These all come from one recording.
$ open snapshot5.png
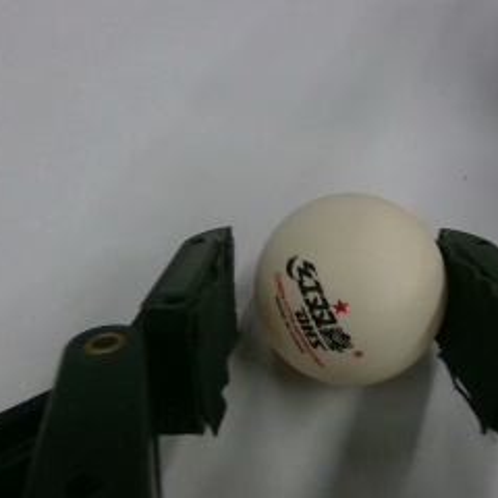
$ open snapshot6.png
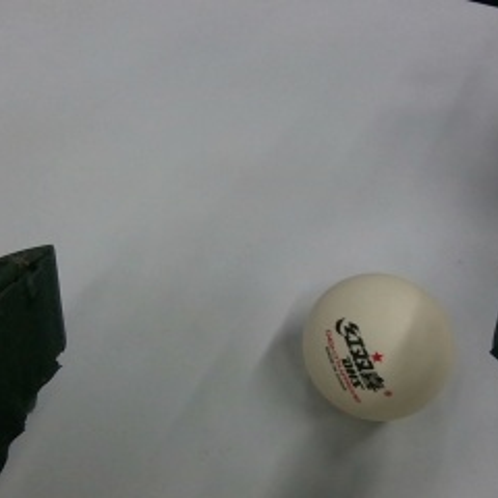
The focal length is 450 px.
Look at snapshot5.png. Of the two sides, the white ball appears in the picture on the right.
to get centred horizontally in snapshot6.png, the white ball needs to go left.
